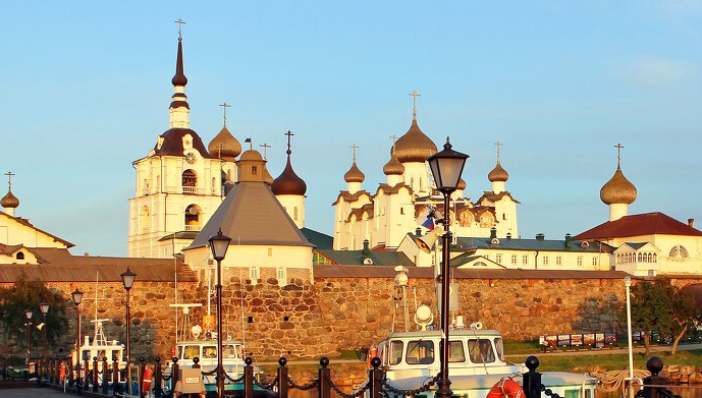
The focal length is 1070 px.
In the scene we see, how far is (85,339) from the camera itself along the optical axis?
139 feet

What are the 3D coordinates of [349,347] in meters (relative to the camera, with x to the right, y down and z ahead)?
(-0.05, 6.63, 47.77)

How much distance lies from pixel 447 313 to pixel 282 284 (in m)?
33.6

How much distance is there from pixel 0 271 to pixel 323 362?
34.3 metres

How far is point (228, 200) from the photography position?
45.0 metres

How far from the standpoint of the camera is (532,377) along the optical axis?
802 centimetres

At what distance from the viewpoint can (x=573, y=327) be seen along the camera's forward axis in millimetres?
53038

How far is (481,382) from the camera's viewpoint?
14.9 m

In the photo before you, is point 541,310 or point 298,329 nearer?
point 298,329

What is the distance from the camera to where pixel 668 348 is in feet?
171

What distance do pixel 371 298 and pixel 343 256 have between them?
2481cm

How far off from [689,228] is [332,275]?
3364 cm

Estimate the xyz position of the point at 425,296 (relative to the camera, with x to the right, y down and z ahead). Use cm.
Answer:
(343, 452, 4943)

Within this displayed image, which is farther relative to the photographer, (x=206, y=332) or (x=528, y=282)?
(x=528, y=282)

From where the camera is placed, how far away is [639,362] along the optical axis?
4701cm

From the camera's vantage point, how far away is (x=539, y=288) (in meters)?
52.5

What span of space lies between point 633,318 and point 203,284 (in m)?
20.2

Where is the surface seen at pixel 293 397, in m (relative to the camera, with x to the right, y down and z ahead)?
(-2.11, 7.34, 39.64)

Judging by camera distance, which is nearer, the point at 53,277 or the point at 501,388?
the point at 501,388

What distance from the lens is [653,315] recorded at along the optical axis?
5025 centimetres

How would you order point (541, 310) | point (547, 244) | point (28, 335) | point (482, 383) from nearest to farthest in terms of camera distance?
1. point (482, 383)
2. point (28, 335)
3. point (541, 310)
4. point (547, 244)

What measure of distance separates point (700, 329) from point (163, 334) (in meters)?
29.8

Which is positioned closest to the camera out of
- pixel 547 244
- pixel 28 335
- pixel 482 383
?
pixel 482 383
